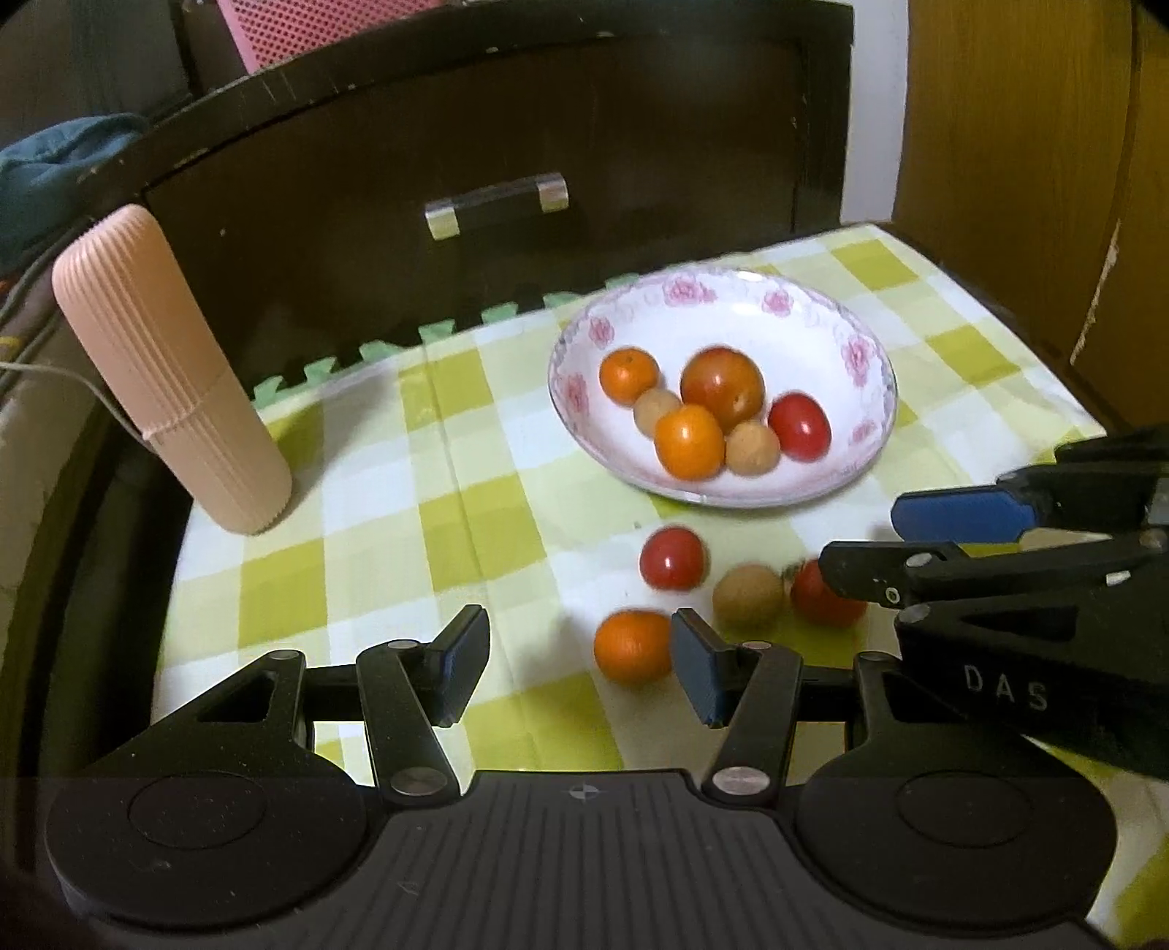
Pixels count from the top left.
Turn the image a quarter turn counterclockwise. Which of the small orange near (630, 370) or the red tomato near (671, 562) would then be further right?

The red tomato.

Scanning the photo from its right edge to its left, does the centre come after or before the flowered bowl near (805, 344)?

After.

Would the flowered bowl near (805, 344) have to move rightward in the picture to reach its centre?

No.

